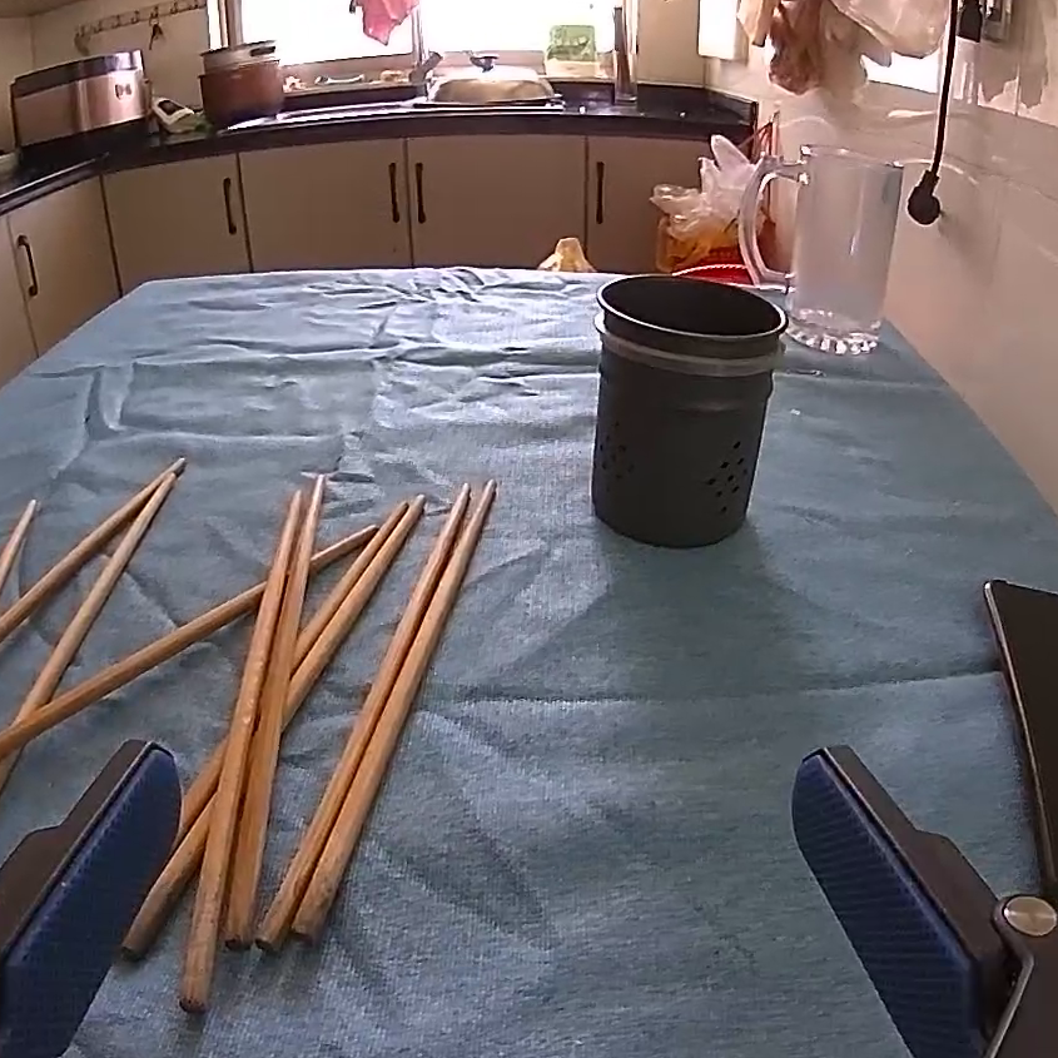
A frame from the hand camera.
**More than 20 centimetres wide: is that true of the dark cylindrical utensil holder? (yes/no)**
No.

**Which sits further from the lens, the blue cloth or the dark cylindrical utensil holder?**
The dark cylindrical utensil holder.

